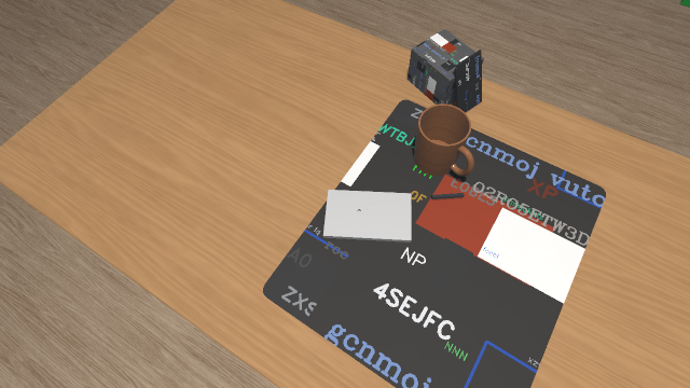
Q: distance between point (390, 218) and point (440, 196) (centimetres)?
8.6
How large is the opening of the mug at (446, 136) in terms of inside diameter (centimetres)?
6.9
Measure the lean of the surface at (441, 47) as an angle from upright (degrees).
90
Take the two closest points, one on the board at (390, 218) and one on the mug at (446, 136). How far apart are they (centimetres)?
4.7
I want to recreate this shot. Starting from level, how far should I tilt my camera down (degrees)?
62
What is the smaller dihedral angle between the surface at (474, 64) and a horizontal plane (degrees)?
69
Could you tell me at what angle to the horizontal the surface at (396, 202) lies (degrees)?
0
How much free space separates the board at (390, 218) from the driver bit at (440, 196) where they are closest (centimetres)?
3.1
